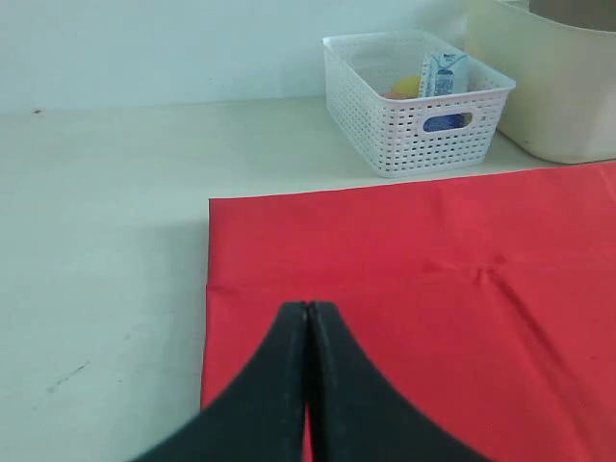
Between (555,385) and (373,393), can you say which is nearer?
(373,393)

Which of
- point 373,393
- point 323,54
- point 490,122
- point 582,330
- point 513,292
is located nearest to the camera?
point 373,393

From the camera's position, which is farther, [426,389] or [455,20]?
[455,20]

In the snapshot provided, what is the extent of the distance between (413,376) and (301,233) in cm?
14.7

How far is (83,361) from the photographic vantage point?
0.31m

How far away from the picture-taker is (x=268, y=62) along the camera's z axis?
0.64m

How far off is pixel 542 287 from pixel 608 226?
4.36 inches

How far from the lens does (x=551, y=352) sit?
31.2cm

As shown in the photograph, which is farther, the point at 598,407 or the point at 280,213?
the point at 280,213

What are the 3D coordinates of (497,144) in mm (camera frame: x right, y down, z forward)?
(222, -76, 554)

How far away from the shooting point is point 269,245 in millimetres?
382

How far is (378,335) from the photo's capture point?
1.061 feet

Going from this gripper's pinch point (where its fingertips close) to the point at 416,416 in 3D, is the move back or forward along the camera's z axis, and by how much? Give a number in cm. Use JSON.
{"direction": "back", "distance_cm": 4.9}

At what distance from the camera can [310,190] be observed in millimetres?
477

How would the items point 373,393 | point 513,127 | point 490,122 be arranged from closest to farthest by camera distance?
point 373,393, point 490,122, point 513,127

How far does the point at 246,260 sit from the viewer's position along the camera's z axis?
0.37 m

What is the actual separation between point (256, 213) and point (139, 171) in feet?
0.57

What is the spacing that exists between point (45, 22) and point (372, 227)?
0.47m

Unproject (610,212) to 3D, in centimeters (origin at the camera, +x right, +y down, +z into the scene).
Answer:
(27.4, 0.2, 43.0)

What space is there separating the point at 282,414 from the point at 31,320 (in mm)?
337

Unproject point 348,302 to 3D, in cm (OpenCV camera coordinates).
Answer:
(3.1, 6.8, 34.6)

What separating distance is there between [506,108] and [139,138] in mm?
434

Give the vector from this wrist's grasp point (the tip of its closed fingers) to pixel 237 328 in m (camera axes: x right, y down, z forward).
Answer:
(-0.048, 0.049, 0.201)

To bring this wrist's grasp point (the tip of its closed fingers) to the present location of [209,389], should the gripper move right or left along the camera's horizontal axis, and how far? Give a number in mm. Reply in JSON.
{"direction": "left", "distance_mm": 59}

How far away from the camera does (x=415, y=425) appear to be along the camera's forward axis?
67mm

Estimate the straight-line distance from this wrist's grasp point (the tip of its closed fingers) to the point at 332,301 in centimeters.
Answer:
23.0

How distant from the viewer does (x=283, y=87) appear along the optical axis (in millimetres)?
661
